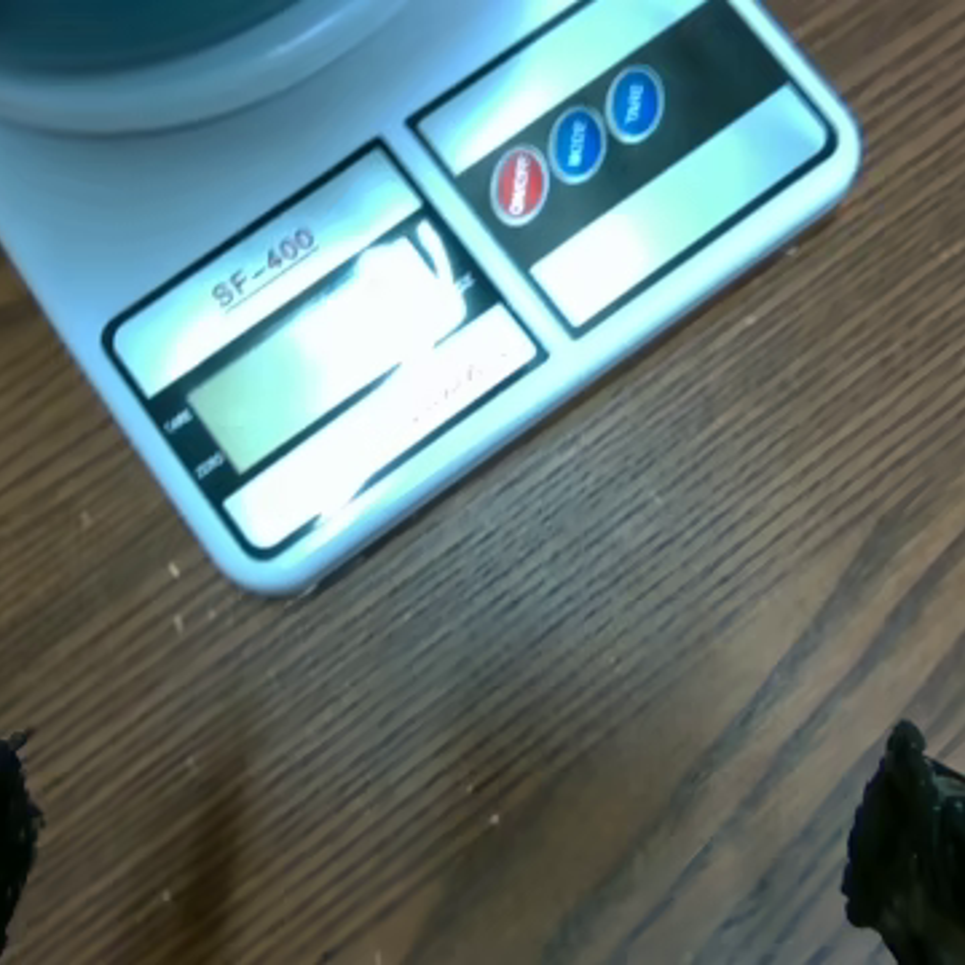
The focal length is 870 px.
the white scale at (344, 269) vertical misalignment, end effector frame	up by 35 millimetres
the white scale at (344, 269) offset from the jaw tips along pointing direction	98 millimetres
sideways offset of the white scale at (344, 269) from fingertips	left by 21 millimetres
